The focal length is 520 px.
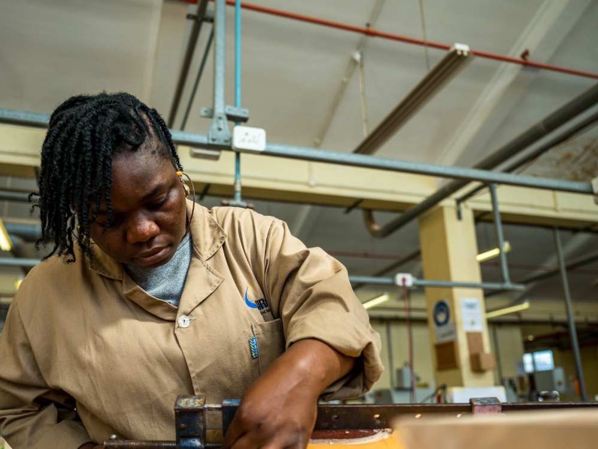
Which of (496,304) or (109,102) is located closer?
(109,102)

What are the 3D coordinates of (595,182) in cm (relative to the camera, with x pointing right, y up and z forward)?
(172, 25, 314)

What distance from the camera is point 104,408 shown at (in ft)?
3.08

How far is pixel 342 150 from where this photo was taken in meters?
5.63

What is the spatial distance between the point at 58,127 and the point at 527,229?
9.38 m

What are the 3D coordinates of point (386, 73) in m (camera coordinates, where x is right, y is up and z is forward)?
(0.82, 1.42, 4.95)

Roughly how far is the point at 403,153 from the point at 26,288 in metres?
5.11

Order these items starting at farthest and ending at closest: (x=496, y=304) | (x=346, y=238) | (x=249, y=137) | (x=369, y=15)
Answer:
(x=496, y=304), (x=346, y=238), (x=369, y=15), (x=249, y=137)

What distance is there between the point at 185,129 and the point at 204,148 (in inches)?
109

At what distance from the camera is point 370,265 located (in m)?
10.4

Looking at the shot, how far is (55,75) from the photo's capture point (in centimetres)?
441

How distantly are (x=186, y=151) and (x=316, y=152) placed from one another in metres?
3.18

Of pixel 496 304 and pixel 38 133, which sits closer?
pixel 38 133

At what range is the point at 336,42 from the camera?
184 inches

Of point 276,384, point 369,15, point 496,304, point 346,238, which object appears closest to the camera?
point 276,384

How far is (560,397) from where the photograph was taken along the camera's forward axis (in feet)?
38.9

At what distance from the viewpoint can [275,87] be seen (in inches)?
193

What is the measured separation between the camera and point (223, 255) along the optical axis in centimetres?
107

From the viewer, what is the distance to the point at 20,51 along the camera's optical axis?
13.8ft

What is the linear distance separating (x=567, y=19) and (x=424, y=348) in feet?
32.7

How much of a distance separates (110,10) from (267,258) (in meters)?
3.72

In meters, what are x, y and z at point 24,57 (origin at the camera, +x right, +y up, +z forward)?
(-2.31, 1.41, 4.24)

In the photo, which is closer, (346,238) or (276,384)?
(276,384)
